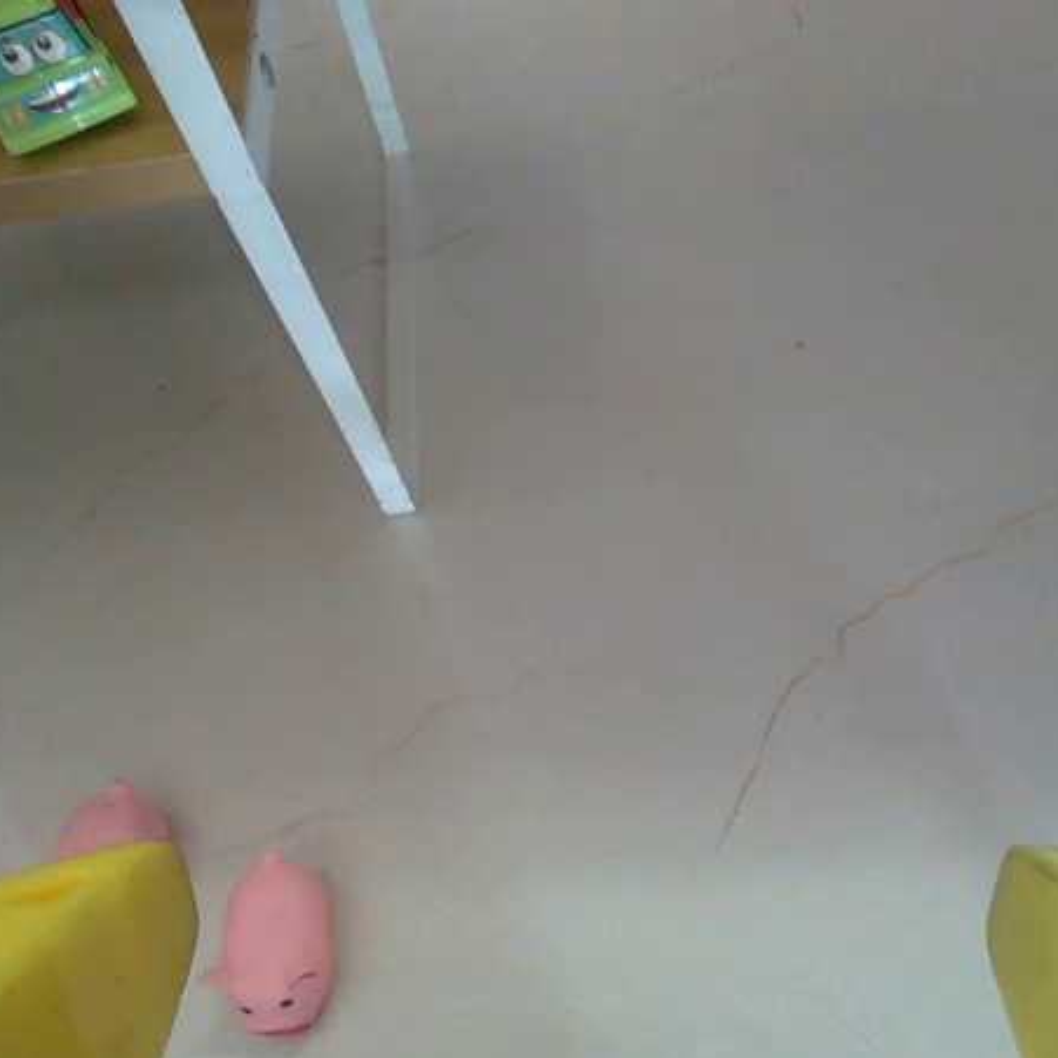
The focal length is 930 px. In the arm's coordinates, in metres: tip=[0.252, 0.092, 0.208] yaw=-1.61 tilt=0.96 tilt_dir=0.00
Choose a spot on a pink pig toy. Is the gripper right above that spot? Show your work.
Pink pig toy: pixel (273, 972)
Spot straight below the gripper: (629, 998)
Offset right in the image ≈ -0.097 m
Offset up in the image ≈ 0.005 m
Image right, in the arm's axes = (cos(yaw), sin(yaw)) = (cos(-1.61), sin(-1.61)) = (-0.039, -0.999)
Image up, in the arm's axes = (-sin(yaw), cos(yaw)) = (0.999, -0.039)
Move = offset right × image right + offset up × image up = -0.097 × (-0.039, -0.999) + 0.005 × (0.999, -0.039) = (0.009, 0.097) m
Target = tip + move = (0.252, 0.092) + (0.009, 0.097) = (0.261, 0.189) m
Distance to move = √(0.009² + 0.097²) = 0.097 m
Lined up (within 0.02 m)? 0.097 ≥ 0.02, so no
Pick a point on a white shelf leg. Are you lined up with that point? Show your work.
White shelf leg: pixel (336, 381)
Spot straight below the gripper: (629, 998)
Offset right in the image ≈ -0.082 m
Offset up in the image ≈ 0.162 m
Image right, in the arm's axes = (cos(yaw), sin(yaw)) = (cos(-1.61), sin(-1.61)) = (-0.039, -0.999)
Image up, in the arm's axes = (-sin(yaw), cos(yaw)) = (0.999, -0.039)
Move = offset right × image right + offset up × image up = -0.082 × (-0.039, -0.999) + 0.162 × (0.999, -0.039) = (0.165, 0.076) m
Target = tip + move = (0.252, 0.092) + (0.165, 0.076) = (0.417, 0.168) m
Distance to move = √(0.165² + 0.076²) = 0.182 m
Lined up (within 0.02 m)? 0.182 ≥ 0.02, so no
